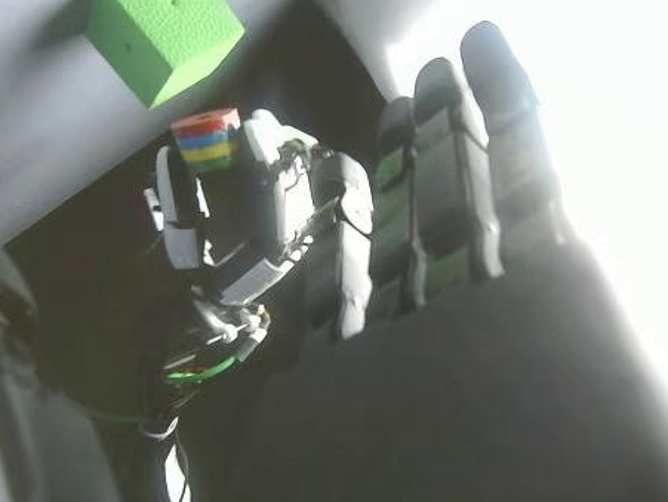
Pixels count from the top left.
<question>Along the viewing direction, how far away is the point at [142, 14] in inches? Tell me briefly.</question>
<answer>Roughly 11.3 inches from the viewpoint.</answer>
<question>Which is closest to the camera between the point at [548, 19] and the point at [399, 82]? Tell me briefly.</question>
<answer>The point at [548, 19].</answer>
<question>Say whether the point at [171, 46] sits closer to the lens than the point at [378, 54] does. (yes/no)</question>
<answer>Yes</answer>
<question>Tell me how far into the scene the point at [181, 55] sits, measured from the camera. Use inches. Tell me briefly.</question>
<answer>Around 11.6 inches.</answer>
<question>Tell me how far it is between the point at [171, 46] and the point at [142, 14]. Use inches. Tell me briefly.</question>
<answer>About 0.9 inches, straight-line.</answer>
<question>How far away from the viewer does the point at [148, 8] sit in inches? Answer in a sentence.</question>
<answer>It's 11.4 inches away.</answer>
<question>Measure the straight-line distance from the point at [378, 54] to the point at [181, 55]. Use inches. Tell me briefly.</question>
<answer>roughly 14.5 inches</answer>
